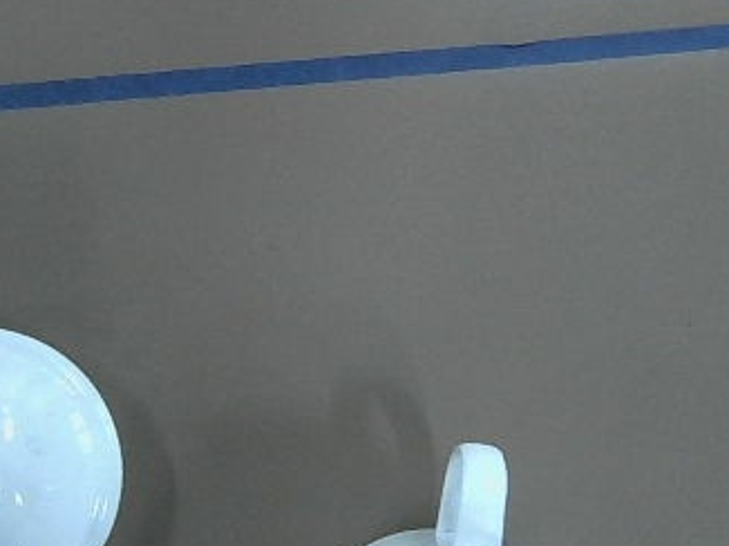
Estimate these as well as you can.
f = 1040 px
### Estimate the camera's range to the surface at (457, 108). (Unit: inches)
The surface at (457, 108) sits about 15.9 in away.

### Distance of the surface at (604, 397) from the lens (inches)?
I'd estimate 15.7 in.

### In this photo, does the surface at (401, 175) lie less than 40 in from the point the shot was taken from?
Yep.

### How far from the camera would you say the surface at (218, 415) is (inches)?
Maybe 15.4 in.

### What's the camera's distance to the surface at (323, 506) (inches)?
15.3 in from the camera.

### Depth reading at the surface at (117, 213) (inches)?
15.6 in or so.

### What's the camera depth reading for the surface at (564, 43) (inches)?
16.1 in from the camera.

